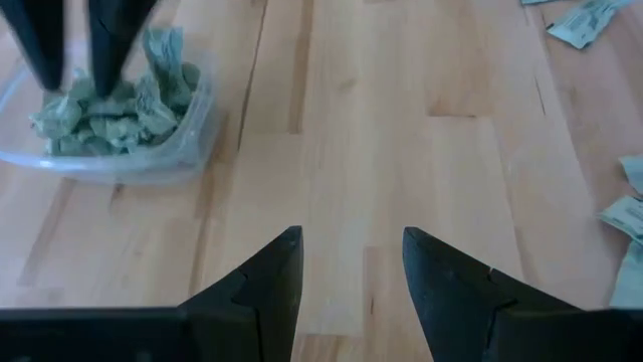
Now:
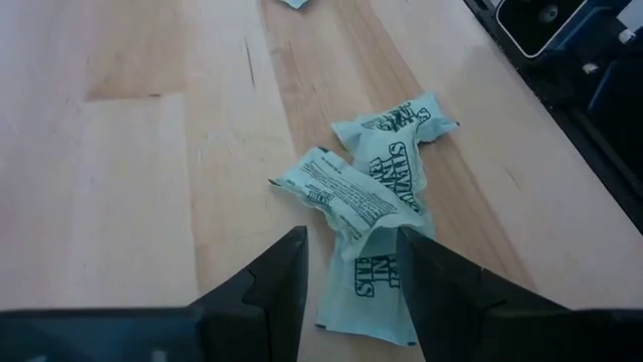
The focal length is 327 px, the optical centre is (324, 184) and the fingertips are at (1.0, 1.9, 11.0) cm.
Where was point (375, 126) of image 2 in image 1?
out of view
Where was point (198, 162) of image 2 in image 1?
[510, 175]
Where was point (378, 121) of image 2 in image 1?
out of view
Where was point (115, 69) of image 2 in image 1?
[443, 92]
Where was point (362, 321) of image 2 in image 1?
out of view
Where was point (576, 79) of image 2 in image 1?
out of view
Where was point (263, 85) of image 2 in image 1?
[552, 118]
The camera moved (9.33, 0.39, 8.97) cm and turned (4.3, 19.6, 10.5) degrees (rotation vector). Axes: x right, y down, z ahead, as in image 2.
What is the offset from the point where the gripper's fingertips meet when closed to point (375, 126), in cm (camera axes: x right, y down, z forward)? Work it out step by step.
Match in image 1: out of view, so can't triangulate
Estimated depth ≈ 14.9 cm
Right of the camera = (x − centre x) × depth ÷ focal length = (375 − 324) × 14.9 ÷ 327 = 2.3 cm
Down from the camera = (y − centre y) × depth ÷ focal length = (126 − 184) × 14.9 ÷ 327 = -2.6 cm
Offset = (right, down, depth) − fingertips = (2.3, -2.6, 14.9) − (1.0, 1.9, 11.0) = (1.3, -4.5, 3.9) cm
Between the fingers? no
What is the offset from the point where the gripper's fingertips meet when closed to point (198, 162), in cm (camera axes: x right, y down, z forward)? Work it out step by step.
Match in image 1: (510, 175)
Lens distortion: small
Corrected for the turn = (510, 175) rotated by (-4.3, -19.6, -10.5) degrees = (380, 179)
Parallax in x = 380 − 198 = 182 px
Pixels from centre = 380 − 324 = 56 px
Depth = (focal length × move right − pixels from centre × move ahead) ÷ parallax = (327 × 9.33 − 56 × 8.97) ÷ 182 = (3050.91 − 502.32) ÷ 182 = 2548.59 ÷ 182 = 14.0 cm
Right of the camera = (x − centre x) × depth ÷ focal length = (198 − 324) × 14.0 ÷ 327 = -5.4 cm
Down from the camera = (y − centre y) × depth ÷ focal length = (162 − 184) × 14.0 ÷ 327 = -0.9 cm
Offset = (right, down, depth) − fingertips = (-5.4, -0.9, 14.0) − (1.0, 1.9, 11.0) = (-6.4, -2.8, 3.0) cm
Between the fingers? no
